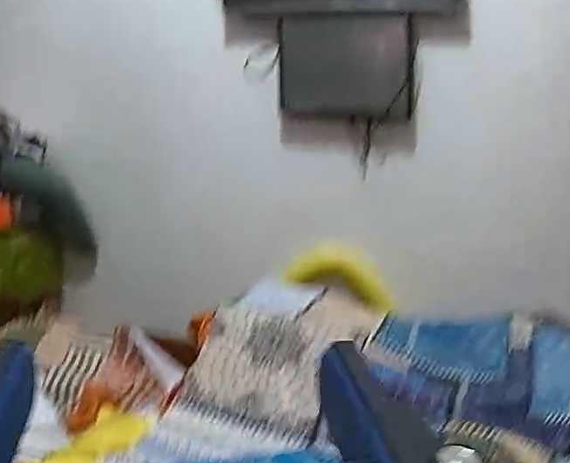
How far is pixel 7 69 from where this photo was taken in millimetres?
1872

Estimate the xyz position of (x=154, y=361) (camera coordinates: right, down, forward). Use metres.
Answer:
(-0.291, 0.298, 1.188)

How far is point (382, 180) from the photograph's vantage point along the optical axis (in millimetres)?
1628

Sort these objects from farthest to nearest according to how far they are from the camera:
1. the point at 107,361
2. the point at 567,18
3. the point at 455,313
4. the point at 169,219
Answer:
1. the point at 169,219
2. the point at 455,313
3. the point at 567,18
4. the point at 107,361

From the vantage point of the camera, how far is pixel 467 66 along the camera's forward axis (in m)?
1.488

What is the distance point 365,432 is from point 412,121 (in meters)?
1.555

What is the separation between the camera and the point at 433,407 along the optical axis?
0.810 meters

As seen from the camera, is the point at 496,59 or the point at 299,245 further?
the point at 299,245

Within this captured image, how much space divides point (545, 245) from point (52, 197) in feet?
5.266

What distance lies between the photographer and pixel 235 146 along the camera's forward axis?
67.61 inches

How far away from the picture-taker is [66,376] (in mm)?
1115

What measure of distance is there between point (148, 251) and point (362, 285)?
75.9cm

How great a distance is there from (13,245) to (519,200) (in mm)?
1622

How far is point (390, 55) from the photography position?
146.9 cm

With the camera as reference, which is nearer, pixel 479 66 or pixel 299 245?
pixel 479 66

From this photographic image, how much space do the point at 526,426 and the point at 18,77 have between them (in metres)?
2.014

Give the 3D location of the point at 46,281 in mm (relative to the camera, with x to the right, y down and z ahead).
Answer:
(-861, 187, 1832)

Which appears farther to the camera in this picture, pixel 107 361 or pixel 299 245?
pixel 299 245

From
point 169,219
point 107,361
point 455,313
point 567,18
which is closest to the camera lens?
point 107,361

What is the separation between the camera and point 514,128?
1.490 metres

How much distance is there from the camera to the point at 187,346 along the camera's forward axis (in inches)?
46.98

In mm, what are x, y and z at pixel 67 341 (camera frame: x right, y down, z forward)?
(-518, 273, 1218)

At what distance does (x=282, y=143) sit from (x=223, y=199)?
269mm
